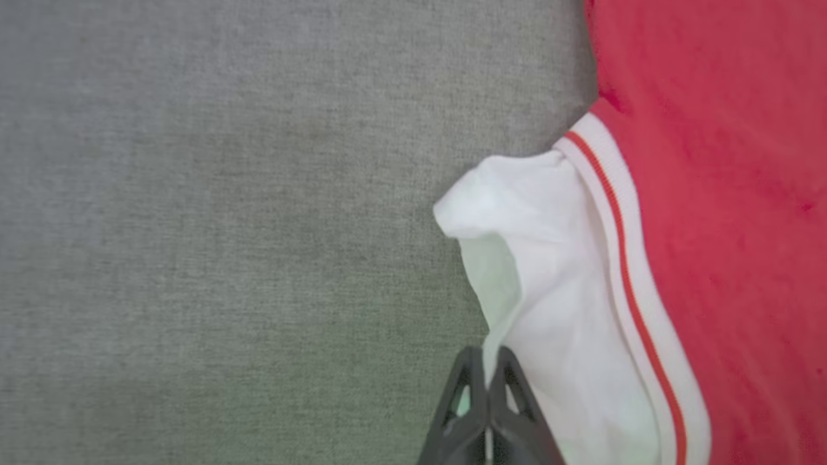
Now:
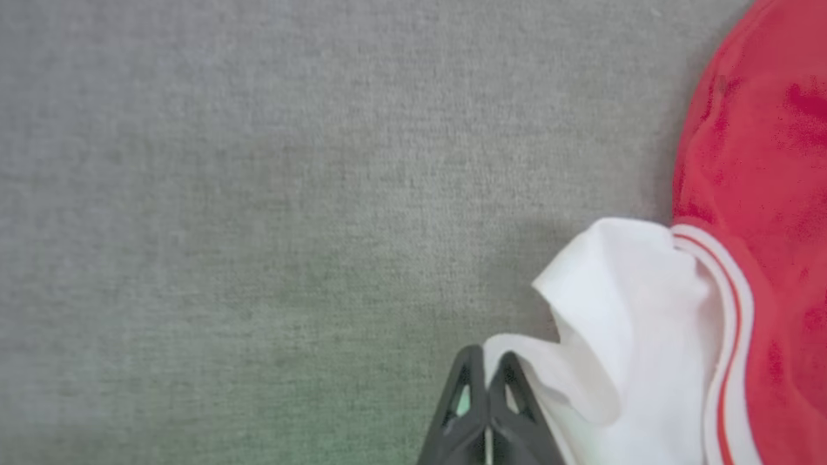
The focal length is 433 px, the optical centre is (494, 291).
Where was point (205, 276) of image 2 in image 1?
[257, 62]
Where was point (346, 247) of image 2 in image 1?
[373, 52]
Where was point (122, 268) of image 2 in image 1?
[190, 51]
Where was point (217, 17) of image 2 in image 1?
out of view
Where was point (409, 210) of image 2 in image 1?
[429, 28]
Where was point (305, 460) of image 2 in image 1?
[330, 216]
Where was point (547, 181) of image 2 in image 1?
[550, 18]
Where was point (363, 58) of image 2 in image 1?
out of view
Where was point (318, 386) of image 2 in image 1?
[343, 158]
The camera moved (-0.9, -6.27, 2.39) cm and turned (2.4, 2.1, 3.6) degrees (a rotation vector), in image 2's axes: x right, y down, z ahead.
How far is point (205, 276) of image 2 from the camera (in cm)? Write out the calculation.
Match in image 1: (257, 62)
Lens distortion: small
With the camera's turn undone = (257, 62) rotated by (-2.4, -2.1, -3.6) degrees = (228, 96)
Shift in y = 96 - 276 = -180 px
Pixels from centre = 96 - 291 = -195 px
Depth = (focal length * move down - pixels from centre * move ahead) / shift = (433 * (-6.27) - (-195) * 2.39) / (-180) = (-2714.91 - (-466.05)) / (-180) = -2248.86 / (-180) = 12.5 cm
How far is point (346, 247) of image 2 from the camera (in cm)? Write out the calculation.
Match in image 1: (373, 52)
Lens distortion: small
With the camera's turn undone = (373, 52) rotated by (-2.4, -2.1, -3.6) degrees = (344, 81)
Shift in y = 81 - 247 = -166 px
Pixels from centre = 81 - 291 = -210 px
Depth = (focal length * move down - pixels from centre * move ahead) / shift = (433 * (-6.27) - (-210) * 2.39) / (-166) = (-2714.91 - (-501.9)) / (-166) = -2213.01 / (-166) = 13.3 cm
